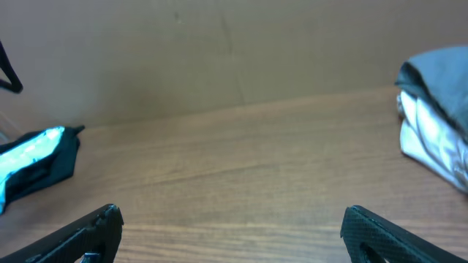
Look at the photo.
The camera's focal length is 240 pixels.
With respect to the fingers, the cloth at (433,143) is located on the right.
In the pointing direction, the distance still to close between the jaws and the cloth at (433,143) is 192mm.
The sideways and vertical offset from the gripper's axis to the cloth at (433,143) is 252mm to the right and 66mm down.
